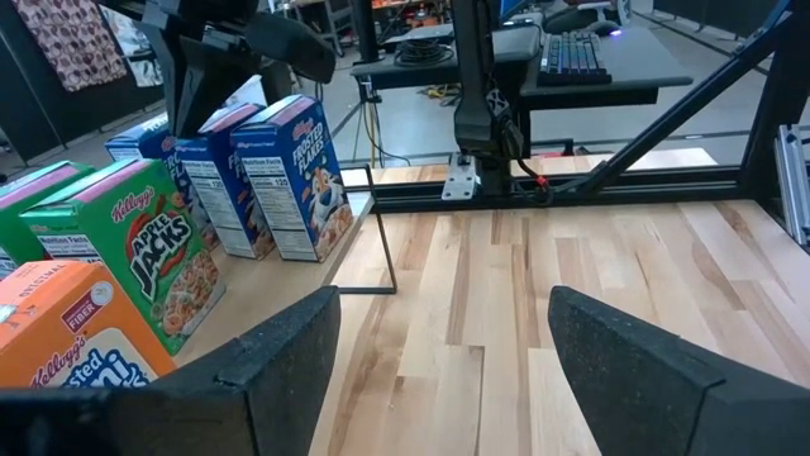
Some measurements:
> Report the horizontal and vertical correction that brings the gripper in line with the blue cardboard cereal box at 144,141. (in mm) Roughly is fine. Tell me briefly.
The offset is 228 millimetres left and 11 millimetres up.
> Compute the distance from the fingertips to the green cereal box at 114,221. (in mm) Roughly is fine. Tell me briefly.
Distance is 235 millimetres.
> Could you estimate how far the orange box at 80,341 is from the fingertips of the gripper? (in mm) Roughly is fine. Tell me briefly.
145 millimetres from the fingertips.
> how far do the fingers have to go forward to get to the blue cardboard cereal box at 144,141
(in mm) Roughly is fine. Tell me briefly.
About 243 millimetres along the axis.
